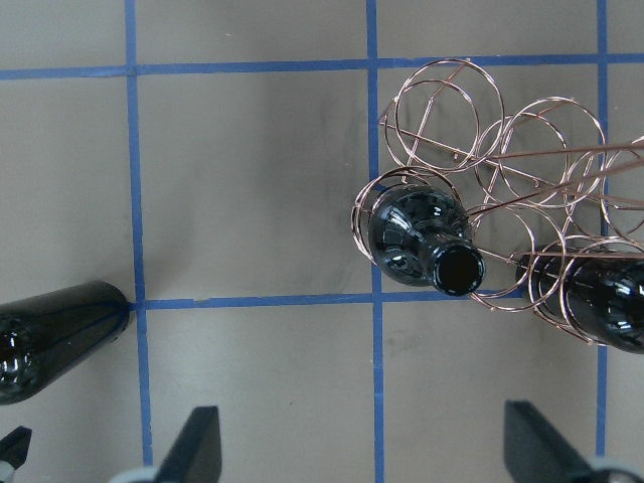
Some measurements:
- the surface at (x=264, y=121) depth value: 0.474 metres
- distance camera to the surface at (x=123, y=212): 0.479 metres
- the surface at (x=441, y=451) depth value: 0.498 metres
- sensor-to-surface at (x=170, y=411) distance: 0.492 metres
